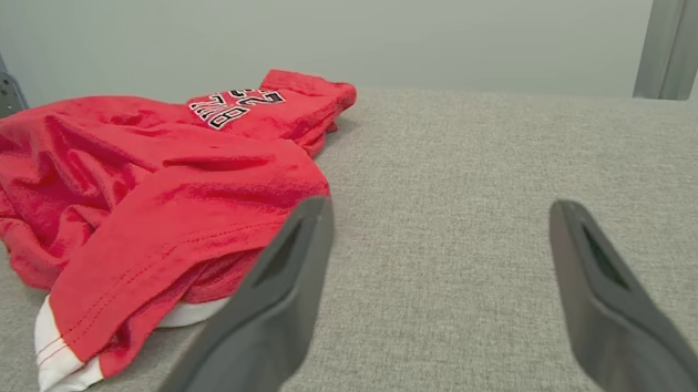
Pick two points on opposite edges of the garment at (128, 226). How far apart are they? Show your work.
Physical span ≈ 15.1 cm
Edge pixels: (10, 263), (317, 168)
Apparent span = √((317 − 10)² + (263 − 168)²) = 321 px
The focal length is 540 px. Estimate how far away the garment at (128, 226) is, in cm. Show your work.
Distance = focal length × physical span ÷ apparent span = 540 × 15.1 ÷ 321 = 25.4 cm
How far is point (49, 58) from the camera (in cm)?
82.7
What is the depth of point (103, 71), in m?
0.827
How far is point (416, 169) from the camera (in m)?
0.337
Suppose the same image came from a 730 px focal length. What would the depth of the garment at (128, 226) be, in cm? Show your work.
Distance = focal length × physical span ÷ apparent span = 730 × 15.1 ÷ 321 = 34.3 cm
